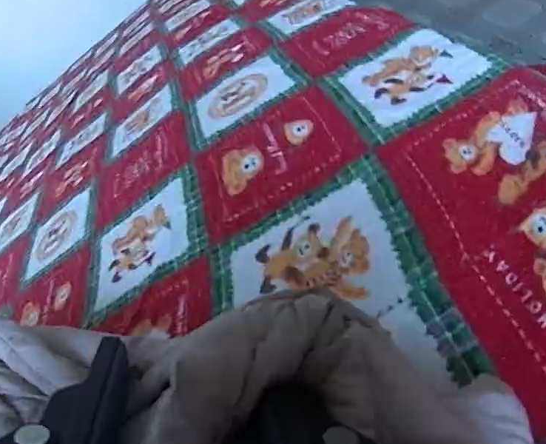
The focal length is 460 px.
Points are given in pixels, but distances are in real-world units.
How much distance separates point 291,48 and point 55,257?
0.251 meters

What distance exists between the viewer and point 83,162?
440 mm

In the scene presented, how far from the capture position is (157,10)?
31.65 inches

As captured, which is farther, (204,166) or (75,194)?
(75,194)

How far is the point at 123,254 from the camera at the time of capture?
27.1 centimetres

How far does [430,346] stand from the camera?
0.135m

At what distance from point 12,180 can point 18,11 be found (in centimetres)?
158.9

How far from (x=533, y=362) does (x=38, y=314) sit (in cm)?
29.7

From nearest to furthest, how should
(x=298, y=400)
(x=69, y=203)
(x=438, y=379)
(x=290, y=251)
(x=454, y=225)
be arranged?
(x=298, y=400)
(x=438, y=379)
(x=454, y=225)
(x=290, y=251)
(x=69, y=203)

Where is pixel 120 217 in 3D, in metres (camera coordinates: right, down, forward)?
(-0.107, -0.003, 0.306)

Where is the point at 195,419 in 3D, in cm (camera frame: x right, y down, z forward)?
(-1.5, 4.1, 8.6)

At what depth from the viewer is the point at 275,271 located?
195 mm

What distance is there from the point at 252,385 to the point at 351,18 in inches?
12.34

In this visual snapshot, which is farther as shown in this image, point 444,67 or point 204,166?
point 204,166

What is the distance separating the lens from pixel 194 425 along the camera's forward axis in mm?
86

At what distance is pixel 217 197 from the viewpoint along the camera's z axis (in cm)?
25.5

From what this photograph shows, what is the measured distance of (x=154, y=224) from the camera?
0.274m

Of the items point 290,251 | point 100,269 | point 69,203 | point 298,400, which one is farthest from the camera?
point 69,203

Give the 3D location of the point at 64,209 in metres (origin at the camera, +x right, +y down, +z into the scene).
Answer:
(-0.188, -0.012, 0.381)

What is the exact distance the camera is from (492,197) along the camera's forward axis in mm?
158

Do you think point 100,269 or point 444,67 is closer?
point 444,67

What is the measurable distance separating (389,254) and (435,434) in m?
0.084

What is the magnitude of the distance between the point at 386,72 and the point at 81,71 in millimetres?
883
